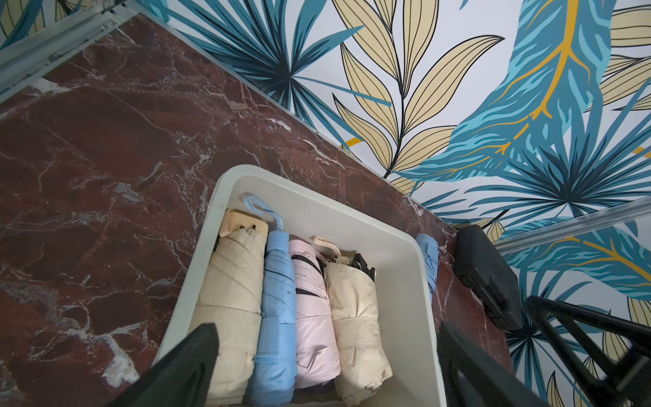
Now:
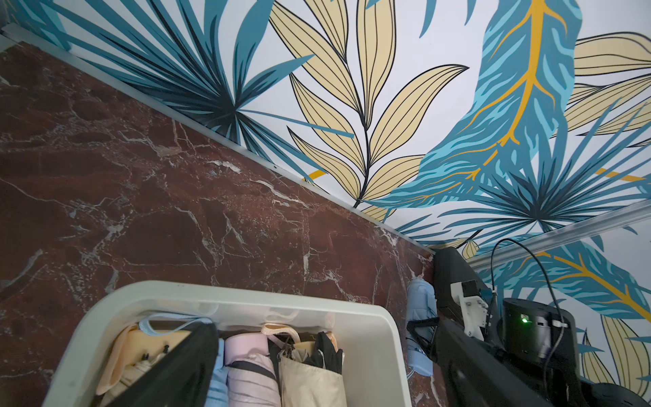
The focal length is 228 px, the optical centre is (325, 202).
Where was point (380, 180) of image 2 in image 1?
[411, 150]
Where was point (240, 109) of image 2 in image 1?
[294, 76]
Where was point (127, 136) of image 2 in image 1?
[210, 90]
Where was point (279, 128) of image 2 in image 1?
[325, 94]
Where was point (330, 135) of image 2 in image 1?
[370, 102]
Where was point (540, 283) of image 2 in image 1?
[566, 266]
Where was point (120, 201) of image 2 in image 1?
[206, 137]
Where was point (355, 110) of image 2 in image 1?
[395, 78]
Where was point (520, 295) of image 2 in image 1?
[543, 277]
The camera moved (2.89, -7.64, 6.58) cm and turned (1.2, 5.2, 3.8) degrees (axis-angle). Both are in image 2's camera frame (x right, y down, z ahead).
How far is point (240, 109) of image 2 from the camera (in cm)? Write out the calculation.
Same point in image 1: (294, 76)
Lens distortion: small, but non-square pixels can throw off triangulation
Estimated depth ~ 41.1 cm
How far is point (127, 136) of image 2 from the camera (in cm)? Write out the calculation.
Same point in image 1: (210, 90)
Lens distortion: small, but non-square pixels can throw off triangulation
Estimated depth ~ 33.1 cm
